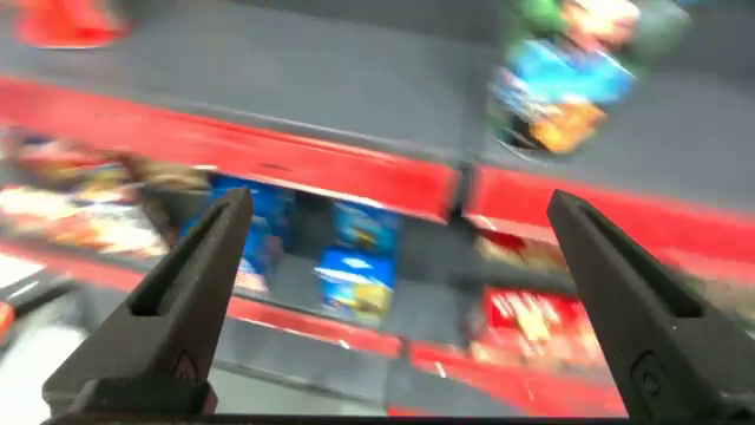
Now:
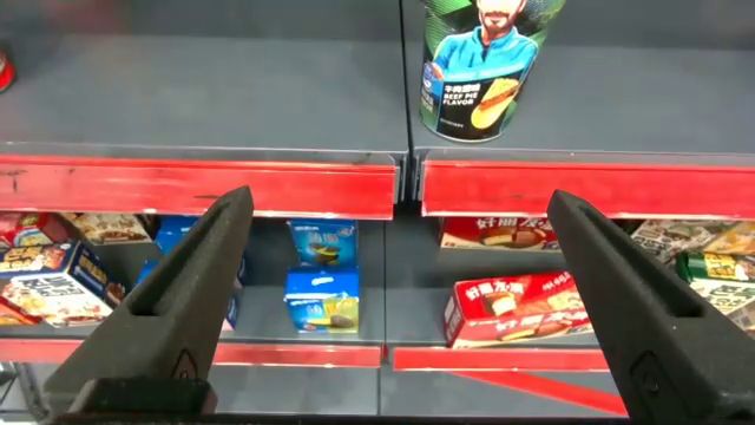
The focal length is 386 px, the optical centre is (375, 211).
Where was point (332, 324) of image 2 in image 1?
[358, 306]
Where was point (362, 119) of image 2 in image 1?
[426, 115]
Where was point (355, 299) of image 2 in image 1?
[386, 287]
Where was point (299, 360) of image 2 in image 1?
[321, 334]
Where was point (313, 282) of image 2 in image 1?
[348, 263]
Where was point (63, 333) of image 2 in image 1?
[119, 261]
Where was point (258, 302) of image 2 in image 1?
[294, 271]
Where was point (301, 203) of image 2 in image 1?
[349, 188]
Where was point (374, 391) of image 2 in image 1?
[384, 378]
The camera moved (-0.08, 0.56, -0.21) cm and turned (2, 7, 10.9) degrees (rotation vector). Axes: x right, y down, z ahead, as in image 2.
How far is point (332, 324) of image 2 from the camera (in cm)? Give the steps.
Same point in image 1: (358, 306)
Lens distortion: small
Corrected for the turn = (358, 306) rotated by (-2, -7, -10.9) degrees = (330, 327)
Parallax in y = 327 - 324 = 3 px, too small to triangulate
Depth ≈ 56.9 cm
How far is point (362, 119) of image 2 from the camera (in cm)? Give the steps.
Same point in image 1: (426, 115)
Lens distortion: small
Corrected for the turn = (426, 115) rotated by (-2, -7, -10.9) degrees = (361, 126)
Parallax in y = 126 - 119 = 7 px, too small to triangulate
Depth ≈ 28.0 cm
